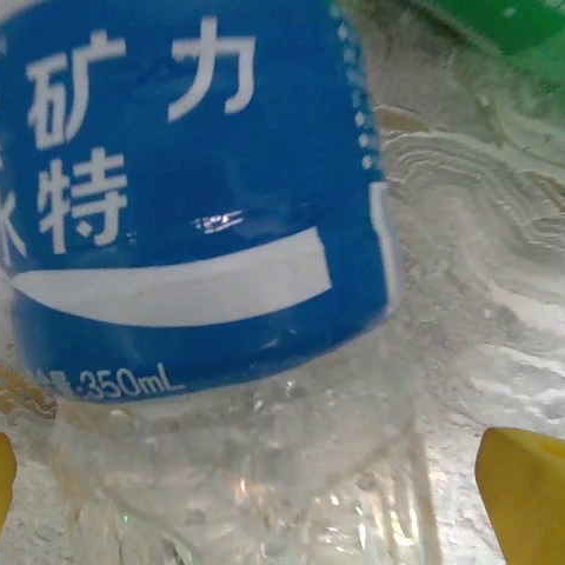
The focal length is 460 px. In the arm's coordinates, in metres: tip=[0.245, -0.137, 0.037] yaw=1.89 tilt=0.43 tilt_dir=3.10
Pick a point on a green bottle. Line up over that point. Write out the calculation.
Green bottle: at (553, 40)
Spot straight below the gripper: (227, 418)
Error right in the image ≈ 0.060 m
Error up in the image ≈ 0.082 m
Image right, in the arm's axes = (cos(yaw), sin(yaw)) = (cos(1.89), sin(1.89)) = (-0.314, 0.949)
Image up, in the arm's axes = (-sin(yaw), cos(yaw)) = (-0.949, -0.314)
Move = error right × image right + error up × image up = 0.060 × (-0.314, 0.949) + 0.082 × (-0.949, -0.314) = (-0.097, 0.031) m
New position = tip + move = (0.245, -0.137) + (-0.097, 0.031) = (0.148, -0.106) m
Distance to move = √((-0.097)² + 0.031²) = 0.102 m
Lined up already (within 0.02 m)? 0.102 ≥ 0.02, so no
